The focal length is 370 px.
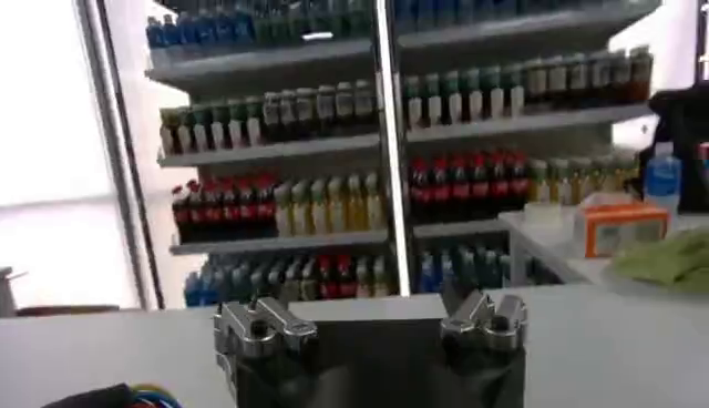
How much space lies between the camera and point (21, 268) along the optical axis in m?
2.360

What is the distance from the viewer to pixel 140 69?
1.991 m

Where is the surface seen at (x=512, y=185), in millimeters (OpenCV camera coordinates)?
(559, -92, 1332)

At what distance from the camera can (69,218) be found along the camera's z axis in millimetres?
2251

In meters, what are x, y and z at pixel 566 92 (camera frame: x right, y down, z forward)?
(0.746, -0.424, 1.305)

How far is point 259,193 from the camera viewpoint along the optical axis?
1.438m

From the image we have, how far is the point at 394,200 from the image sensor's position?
4.103 feet

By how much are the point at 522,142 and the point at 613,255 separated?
3.166 ft

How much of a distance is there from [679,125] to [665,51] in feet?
3.013

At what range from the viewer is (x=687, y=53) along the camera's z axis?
1611 mm

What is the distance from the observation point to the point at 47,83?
6.840 ft

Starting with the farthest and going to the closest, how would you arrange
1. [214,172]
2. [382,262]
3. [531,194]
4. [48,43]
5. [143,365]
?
[48,43] > [214,172] > [382,262] > [531,194] > [143,365]

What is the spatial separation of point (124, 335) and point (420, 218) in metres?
1.009

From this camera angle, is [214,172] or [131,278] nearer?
[214,172]

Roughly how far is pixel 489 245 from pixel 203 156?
1.199 m

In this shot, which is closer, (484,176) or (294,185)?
(484,176)

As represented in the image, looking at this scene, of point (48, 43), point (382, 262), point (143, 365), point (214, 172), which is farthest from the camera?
point (48, 43)

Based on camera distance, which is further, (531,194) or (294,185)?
(294,185)

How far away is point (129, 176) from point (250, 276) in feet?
3.934

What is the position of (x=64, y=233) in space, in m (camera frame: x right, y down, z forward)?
(-1.843, 0.139, 2.275)

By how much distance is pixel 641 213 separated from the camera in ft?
2.356

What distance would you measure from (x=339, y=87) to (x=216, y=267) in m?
0.958

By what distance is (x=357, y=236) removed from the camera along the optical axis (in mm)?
1391
